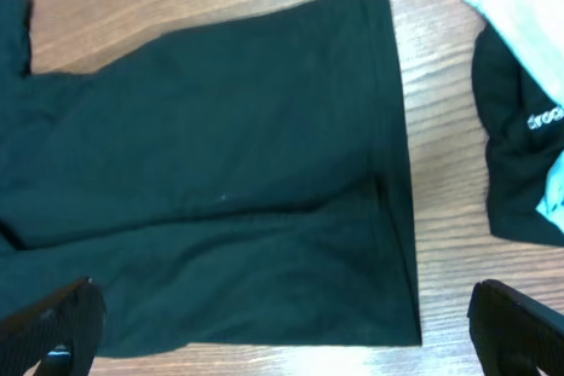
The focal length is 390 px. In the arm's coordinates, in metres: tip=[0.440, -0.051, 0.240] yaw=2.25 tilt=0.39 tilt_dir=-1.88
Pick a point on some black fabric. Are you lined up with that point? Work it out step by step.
Black fabric: pixel (529, 127)
Spot straight below the gripper: (350, 167)
Gap right in the image ≈ 0.130 m
Gap up in the image ≈ 0.037 m
Image right, in the arm's axes = (cos(yaw), sin(yaw)) = (cos(2.25), sin(2.25)) = (-0.628, 0.778)
Image up, in the arm's axes = (-sin(yaw), cos(yaw)) = (-0.778, -0.628)
Move = gap right * image right + gap up * image up = 0.130 * (-0.628, 0.778) + 0.037 * (-0.778, -0.628) = (-0.110, 0.078) m
New position = tip + move = (0.440, -0.051) + (-0.110, 0.078) = (0.330, 0.027) m
Length of the move = sqrt((-0.110)^2 + 0.078^2) = 0.135 m
Lined up (within 0.02 m)? 0.135 >= 0.02, so no
